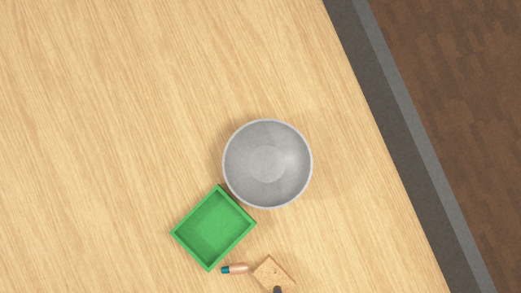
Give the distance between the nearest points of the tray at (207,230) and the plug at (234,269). Approximately 10 mm.
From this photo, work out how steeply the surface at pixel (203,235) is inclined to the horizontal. Approximately 0°.
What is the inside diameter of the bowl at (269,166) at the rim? Approximately 134 mm.
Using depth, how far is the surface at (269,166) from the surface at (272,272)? Approximately 171 mm.
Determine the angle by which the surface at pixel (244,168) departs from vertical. Approximately 59°.
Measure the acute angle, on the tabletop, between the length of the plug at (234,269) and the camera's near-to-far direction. Approximately 84°.
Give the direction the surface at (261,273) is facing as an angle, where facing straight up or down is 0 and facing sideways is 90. Approximately 0°.
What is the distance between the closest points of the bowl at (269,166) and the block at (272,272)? Approximately 81 mm.
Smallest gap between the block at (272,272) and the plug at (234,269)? Approximately 6 mm.
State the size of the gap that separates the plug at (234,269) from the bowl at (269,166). Approximately 101 mm.
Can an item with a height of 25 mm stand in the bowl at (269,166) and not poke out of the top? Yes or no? Yes.
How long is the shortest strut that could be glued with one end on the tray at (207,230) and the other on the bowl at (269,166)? Approximately 16 mm.
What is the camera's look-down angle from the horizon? Approximately 87°.
